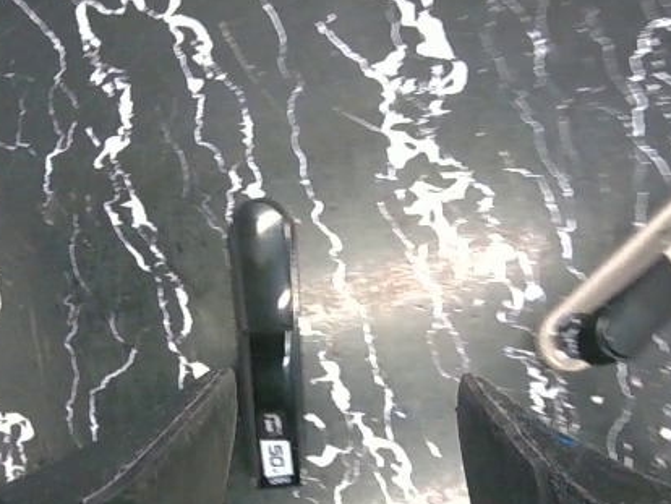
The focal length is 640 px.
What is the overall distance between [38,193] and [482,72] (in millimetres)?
263

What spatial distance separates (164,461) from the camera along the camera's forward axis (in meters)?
0.091

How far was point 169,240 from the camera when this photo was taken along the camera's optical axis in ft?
1.169

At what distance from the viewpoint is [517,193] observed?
0.378 m

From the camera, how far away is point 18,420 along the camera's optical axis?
335mm

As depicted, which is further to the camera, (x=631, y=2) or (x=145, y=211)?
(x=631, y=2)

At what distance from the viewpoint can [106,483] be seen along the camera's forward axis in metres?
0.079

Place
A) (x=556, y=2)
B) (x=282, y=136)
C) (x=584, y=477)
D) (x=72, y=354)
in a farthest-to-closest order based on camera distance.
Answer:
(x=556, y=2) → (x=282, y=136) → (x=72, y=354) → (x=584, y=477)

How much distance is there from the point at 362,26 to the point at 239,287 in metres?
0.179

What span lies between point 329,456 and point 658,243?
8.82 inches

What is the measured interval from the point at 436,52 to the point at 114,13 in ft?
0.610

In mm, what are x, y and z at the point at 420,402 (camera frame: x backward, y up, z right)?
(-355, -86, 49)

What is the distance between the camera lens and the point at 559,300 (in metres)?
0.371

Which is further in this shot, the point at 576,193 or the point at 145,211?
the point at 576,193

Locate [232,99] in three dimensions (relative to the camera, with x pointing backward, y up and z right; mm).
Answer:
(-371, 86, -58)

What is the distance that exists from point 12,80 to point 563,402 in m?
0.361

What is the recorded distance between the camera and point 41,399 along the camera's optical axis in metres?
0.337

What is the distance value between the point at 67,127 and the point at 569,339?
30.5cm

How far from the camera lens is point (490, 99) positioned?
1.263 ft

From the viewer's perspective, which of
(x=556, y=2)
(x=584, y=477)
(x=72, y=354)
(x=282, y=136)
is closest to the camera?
(x=584, y=477)

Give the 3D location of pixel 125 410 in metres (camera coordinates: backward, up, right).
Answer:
(-0.340, -0.086, -0.114)

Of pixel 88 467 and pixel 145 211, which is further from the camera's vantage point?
pixel 145 211

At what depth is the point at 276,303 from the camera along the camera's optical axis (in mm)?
304
